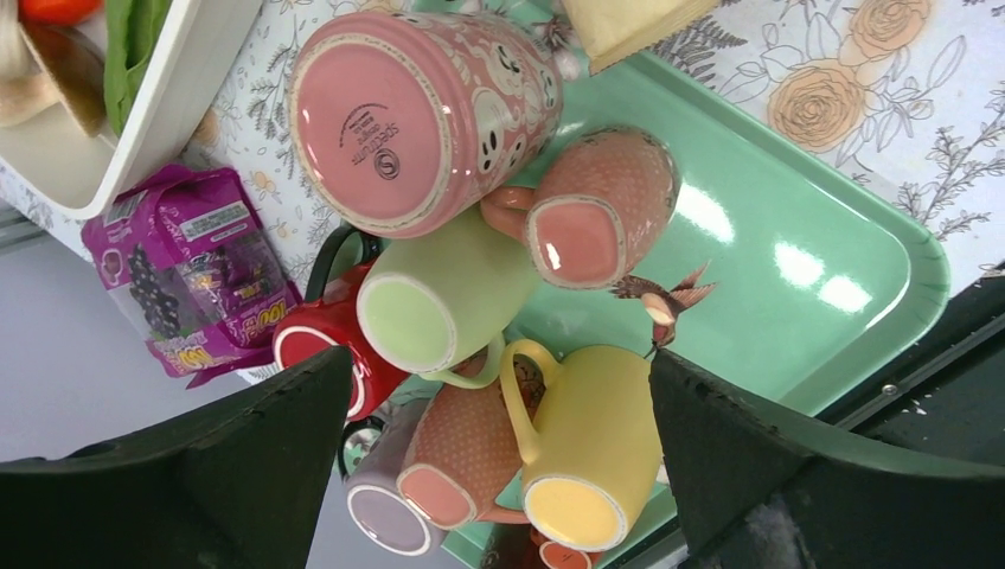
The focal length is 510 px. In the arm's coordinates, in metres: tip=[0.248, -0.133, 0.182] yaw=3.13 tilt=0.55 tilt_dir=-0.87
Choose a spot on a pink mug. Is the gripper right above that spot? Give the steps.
Pink mug: pixel (588, 222)
Going straight down, the gripper lands at: (568, 257)
Gap right in the image ≈ 0.007 m
Gap up in the image ≈ 0.017 m
Image right, in the arm's axes = (cos(yaw), sin(yaw)) = (cos(3.13), sin(3.13)) = (-1.000, 0.012)
Image up, in the arm's axes = (-sin(yaw), cos(yaw)) = (-0.012, -1.000)
Move = gap right × image right + gap up × image up = 0.007 × (-1.000, 0.012) + 0.017 × (-0.012, -1.000) = (-0.007, -0.017) m
New position = tip + move = (0.248, -0.133) + (-0.007, -0.017) = (0.241, -0.150) m
Distance to move = √((-0.007)² + (-0.017)²) = 0.018 m
Lined up (within 0.02 m)? 0.018 < 0.02, so yes
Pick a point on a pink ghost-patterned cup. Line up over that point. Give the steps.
Pink ghost-patterned cup: pixel (427, 89)
Going straight down, the gripper lands at: (568, 257)
Gap right in the image ≈ -0.046 m
Gap up in the image ≈ 0.067 m
Image right, in the arm's axes = (cos(yaw), sin(yaw)) = (cos(3.13), sin(3.13)) = (-1.000, 0.012)
Image up, in the arm's axes = (-sin(yaw), cos(yaw)) = (-0.012, -1.000)
Move = gap right × image right + gap up × image up = -0.046 × (-1.000, 0.012) + 0.067 × (-0.012, -1.000) = (0.045, -0.068) m
New position = tip + move = (0.248, -0.133) + (0.045, -0.068) = (0.293, -0.201) m
Distance to move = √(0.045² + (-0.068)²) = 0.082 m
Lined up before moving (within 0.02 m)? 0.082 ≥ 0.02, so no
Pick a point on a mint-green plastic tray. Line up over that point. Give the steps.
Mint-green plastic tray: pixel (829, 269)
Going straight down, the gripper lands at: (568, 257)
Gap right in the image ≈ 0.116 m
Gap up in the image ≈ -0.024 m
Image right, in the arm's axes = (cos(yaw), sin(yaw)) = (cos(3.13), sin(3.13)) = (-1.000, 0.012)
Image up, in the arm's axes = (-sin(yaw), cos(yaw)) = (-0.012, -1.000)
Move = gap right × image right + gap up × image up = 0.116 × (-1.000, 0.012) + (-0.024) × (-0.012, -1.000) = (-0.116, 0.025) m
New position = tip + move = (0.248, -0.133) + (-0.116, 0.025) = (0.132, -0.108) m
Distance to move = √((-0.116)² + 0.025²) = 0.119 m
Lined up before moving (within 0.02 m)? 0.119 ≥ 0.02, so no
